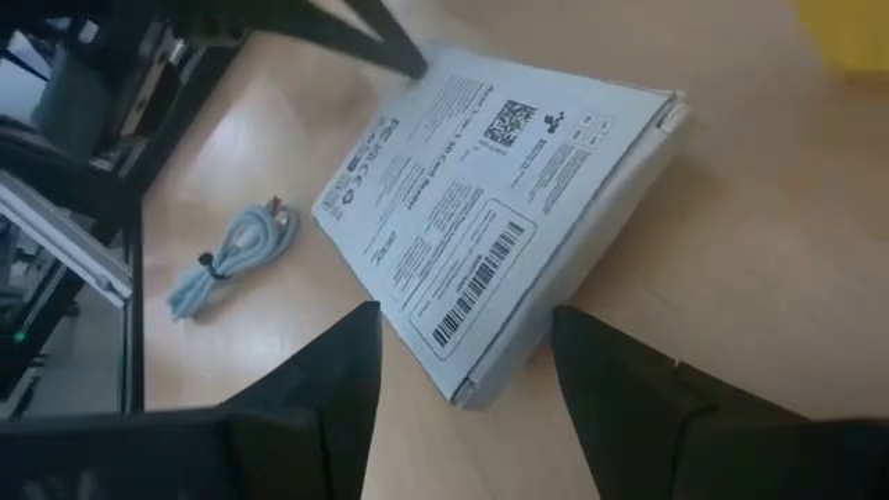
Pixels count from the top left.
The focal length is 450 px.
How far from the camera would you say the yellow bin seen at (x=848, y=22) is (mm)? It's about 80 millimeters away.
To point my fingers straight at the yellow bin, up or down in my image? Move the hand up.
For alignment with the yellow bin, what lateral step should the arm take (mm)? It's 62 millimeters to the right.
